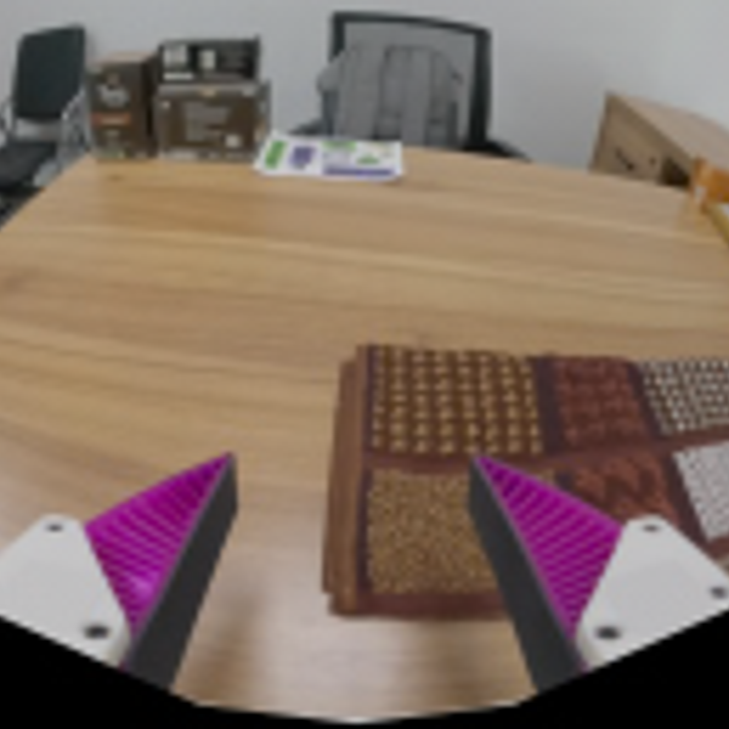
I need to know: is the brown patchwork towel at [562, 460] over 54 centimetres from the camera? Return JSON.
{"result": false}
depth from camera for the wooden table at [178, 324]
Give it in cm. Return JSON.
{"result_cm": 37.7}
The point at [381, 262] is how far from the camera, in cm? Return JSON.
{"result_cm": 45.8}
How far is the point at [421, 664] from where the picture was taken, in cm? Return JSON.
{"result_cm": 21.8}
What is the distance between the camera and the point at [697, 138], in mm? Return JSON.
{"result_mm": 967}
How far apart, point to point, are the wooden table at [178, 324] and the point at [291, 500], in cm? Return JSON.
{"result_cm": 18.0}
